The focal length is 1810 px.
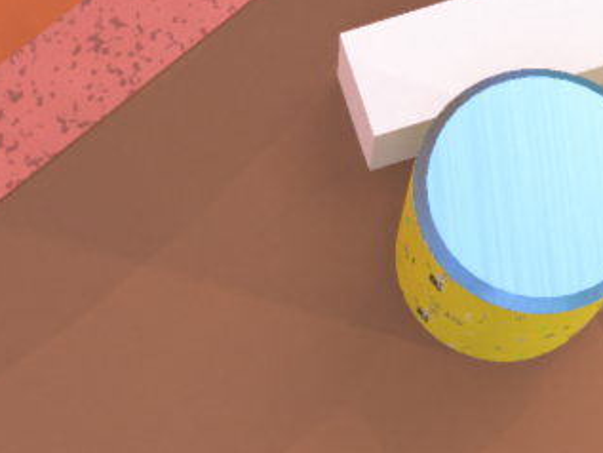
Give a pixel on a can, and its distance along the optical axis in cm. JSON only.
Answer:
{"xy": [525, 212], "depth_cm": 52.4}

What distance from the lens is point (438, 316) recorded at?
1.932ft

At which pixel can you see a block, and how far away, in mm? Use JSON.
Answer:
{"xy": [478, 44], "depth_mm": 600}

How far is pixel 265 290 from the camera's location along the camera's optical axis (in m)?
0.631

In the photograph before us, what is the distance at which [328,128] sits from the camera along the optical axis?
25.34 inches

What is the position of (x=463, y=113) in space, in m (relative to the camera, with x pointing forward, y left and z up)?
(0.531, -0.048, 0.033)

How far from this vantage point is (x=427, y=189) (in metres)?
0.526

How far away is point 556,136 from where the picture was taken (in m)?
0.529

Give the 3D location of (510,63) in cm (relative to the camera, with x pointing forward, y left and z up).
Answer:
(59.9, -6.9, 5.4)

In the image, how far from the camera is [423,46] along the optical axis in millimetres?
600

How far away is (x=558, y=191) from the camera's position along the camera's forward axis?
526mm

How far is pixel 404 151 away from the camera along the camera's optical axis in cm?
62.8
